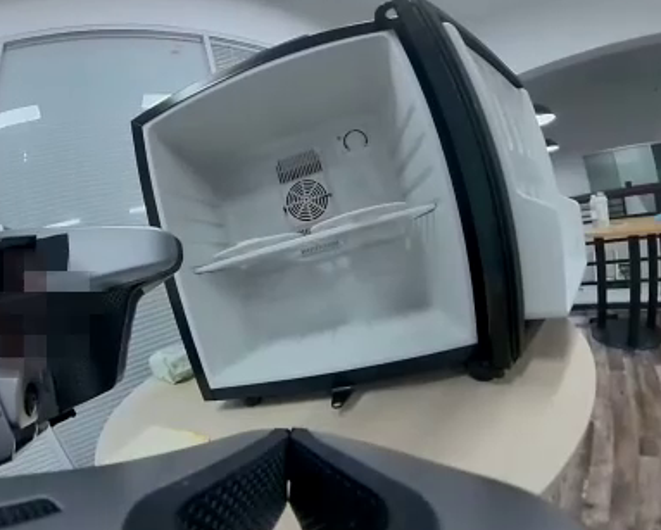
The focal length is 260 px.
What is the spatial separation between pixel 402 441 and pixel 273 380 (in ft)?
0.61

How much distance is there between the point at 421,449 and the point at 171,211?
43.8 centimetres

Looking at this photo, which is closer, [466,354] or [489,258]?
[489,258]

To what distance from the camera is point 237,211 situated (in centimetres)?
53.2

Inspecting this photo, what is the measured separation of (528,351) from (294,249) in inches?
14.93

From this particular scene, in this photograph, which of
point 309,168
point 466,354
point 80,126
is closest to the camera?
point 466,354

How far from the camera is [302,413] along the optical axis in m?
0.31

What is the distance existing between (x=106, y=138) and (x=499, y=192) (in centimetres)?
135.2

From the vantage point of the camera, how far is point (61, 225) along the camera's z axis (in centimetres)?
69.6

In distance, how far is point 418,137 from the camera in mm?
333

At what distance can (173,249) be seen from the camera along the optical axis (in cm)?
13.7

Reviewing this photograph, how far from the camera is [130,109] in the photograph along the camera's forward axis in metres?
0.93

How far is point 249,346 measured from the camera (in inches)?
17.96

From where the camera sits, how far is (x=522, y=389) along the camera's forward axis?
0.840 ft

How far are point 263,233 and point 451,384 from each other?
0.43 m

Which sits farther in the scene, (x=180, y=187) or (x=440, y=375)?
(x=180, y=187)

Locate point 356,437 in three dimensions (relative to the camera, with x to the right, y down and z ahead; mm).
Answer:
(33, 185, 247)

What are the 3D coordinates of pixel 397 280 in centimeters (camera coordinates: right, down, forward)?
(13.4, 2.9, 51.7)

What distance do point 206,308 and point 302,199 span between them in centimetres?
27.7

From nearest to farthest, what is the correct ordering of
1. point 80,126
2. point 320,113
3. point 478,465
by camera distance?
point 478,465 → point 320,113 → point 80,126

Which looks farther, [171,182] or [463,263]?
[171,182]

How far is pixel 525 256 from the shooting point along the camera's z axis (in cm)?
26.4

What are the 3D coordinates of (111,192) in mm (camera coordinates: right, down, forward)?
(-871, -329, 847)
